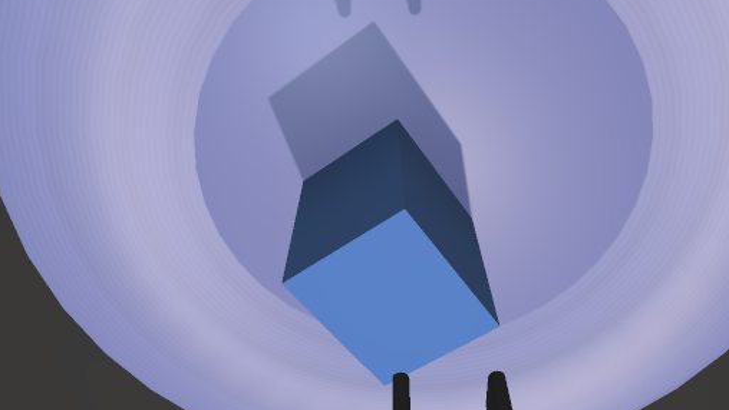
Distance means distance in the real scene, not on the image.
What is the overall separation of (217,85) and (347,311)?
0.273ft

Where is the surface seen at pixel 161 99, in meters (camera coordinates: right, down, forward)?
(-0.063, -0.033, 0.195)

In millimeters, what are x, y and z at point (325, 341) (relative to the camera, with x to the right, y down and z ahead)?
(-16, 55, 246)

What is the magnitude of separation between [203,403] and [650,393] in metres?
0.176

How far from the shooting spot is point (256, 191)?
8.45 inches

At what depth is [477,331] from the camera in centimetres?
17.0

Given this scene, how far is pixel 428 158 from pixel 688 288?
108mm

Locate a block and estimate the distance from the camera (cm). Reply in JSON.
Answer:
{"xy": [389, 257], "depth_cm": 15.8}

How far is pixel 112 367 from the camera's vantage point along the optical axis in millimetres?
263

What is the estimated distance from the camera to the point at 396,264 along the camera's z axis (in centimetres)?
15.9

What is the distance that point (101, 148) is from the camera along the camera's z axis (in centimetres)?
19.8

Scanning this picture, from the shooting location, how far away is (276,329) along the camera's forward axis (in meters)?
0.242

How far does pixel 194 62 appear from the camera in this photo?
191mm

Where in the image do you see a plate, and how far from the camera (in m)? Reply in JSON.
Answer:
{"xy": [520, 89], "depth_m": 0.195}

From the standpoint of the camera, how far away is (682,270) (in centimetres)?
22.0
